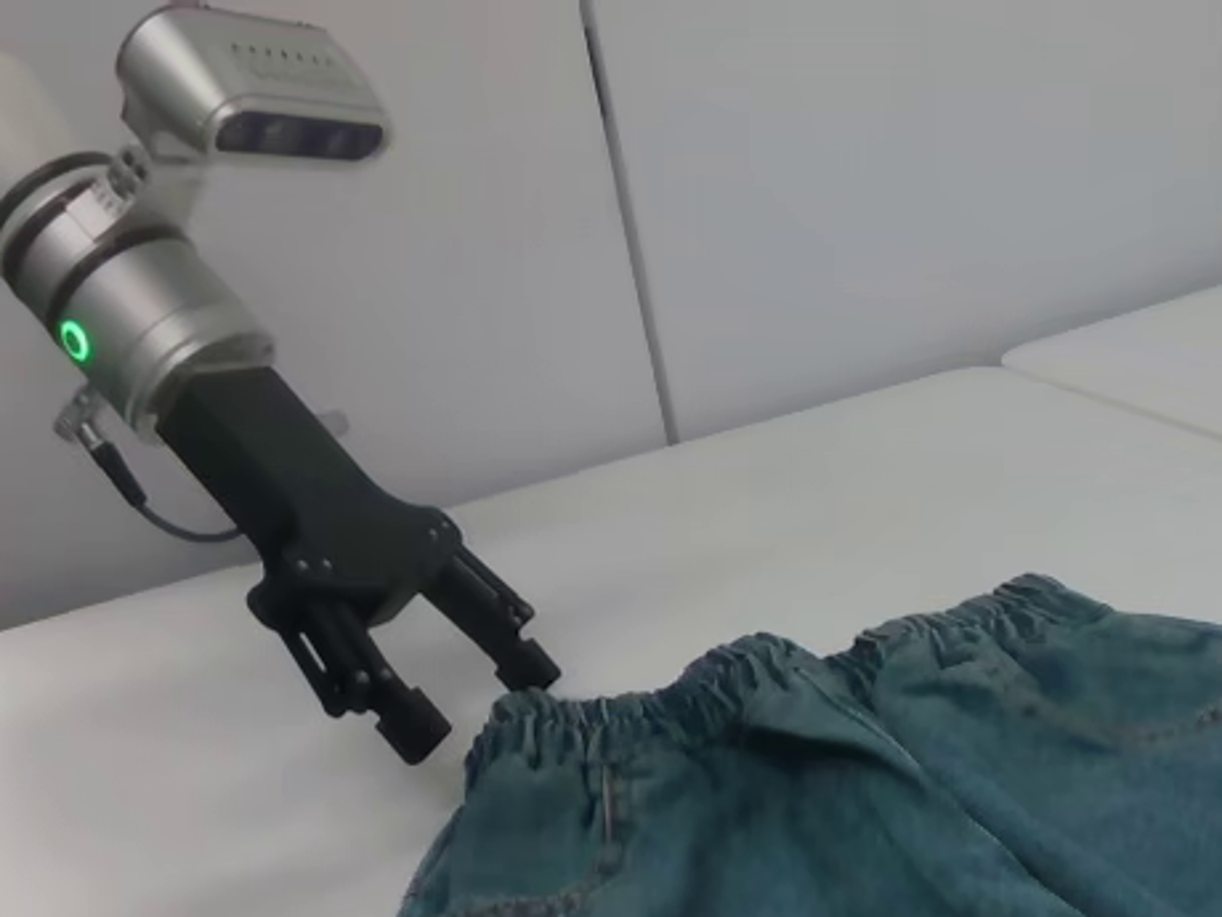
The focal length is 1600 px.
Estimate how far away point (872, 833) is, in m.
0.469
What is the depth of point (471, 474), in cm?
87.0
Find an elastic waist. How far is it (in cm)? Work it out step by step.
Pixel: (699, 697)
Edge pixels: (470, 753), (1092, 601)
Apparent span = sqrt((1092 - 470)**2 + (753 - 601)**2) = 640 px
True span ~ 23.2 cm
Depth = focal length * true span / apparent span = 1600 * 23.2 / 640 = 58.0 cm
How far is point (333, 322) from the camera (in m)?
0.813
